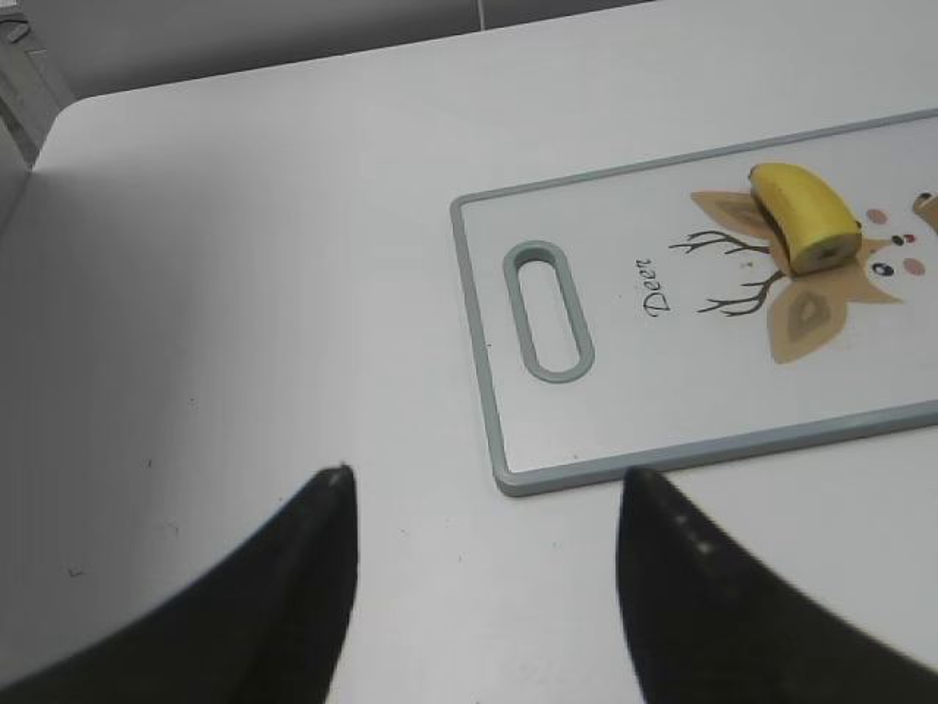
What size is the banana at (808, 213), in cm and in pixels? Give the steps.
Physical span: about 7.0 cm
Opposite edges: (784, 164), (835, 266)
Apparent span = sqrt((835 - 784)^2 + (266 - 164)^2) = 114 px
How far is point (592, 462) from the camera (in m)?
0.353
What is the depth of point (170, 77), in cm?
66.3
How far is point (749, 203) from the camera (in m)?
0.452
